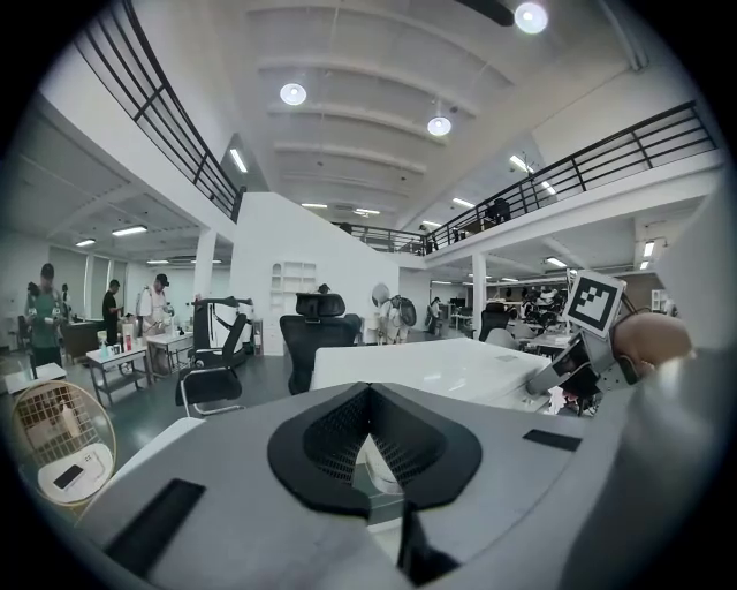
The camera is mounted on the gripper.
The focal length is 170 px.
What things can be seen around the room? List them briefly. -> Office chairs, white tables, people, black railings, ceiling lights, a black-and-white square marker
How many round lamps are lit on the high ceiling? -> Three round lamps
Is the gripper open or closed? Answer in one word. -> Closed
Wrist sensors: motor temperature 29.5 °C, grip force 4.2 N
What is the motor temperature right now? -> 29.5 °C
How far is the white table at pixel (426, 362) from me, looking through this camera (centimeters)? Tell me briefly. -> Somewhere near 30 cm.
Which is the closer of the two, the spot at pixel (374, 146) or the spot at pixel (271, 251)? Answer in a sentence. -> That's the spot at pixel (271, 251).
